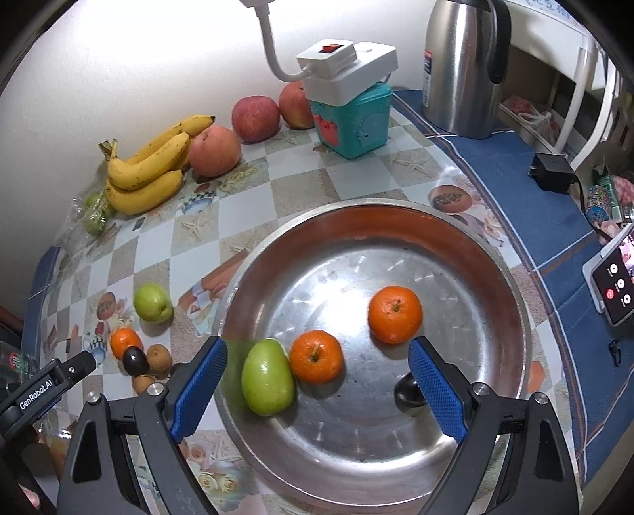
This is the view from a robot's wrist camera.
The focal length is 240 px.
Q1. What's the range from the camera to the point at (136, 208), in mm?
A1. 291

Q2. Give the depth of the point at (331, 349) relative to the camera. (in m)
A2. 0.155

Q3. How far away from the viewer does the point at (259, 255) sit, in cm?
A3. 19.1

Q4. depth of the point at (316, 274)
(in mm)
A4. 210

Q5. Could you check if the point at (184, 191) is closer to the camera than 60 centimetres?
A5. Yep

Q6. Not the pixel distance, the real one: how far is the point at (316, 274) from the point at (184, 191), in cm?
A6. 25.0

